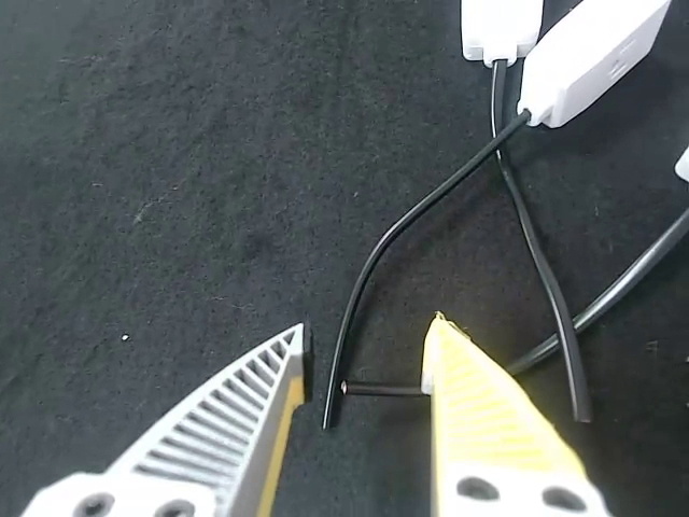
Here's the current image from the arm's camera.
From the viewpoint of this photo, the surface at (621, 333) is 15.0 cm away.
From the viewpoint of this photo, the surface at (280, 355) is 11.9 cm away.
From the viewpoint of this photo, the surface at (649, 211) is 16.2 cm away.
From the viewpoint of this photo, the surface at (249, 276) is 18.5 cm away.
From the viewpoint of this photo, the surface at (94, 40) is 25.0 cm away.
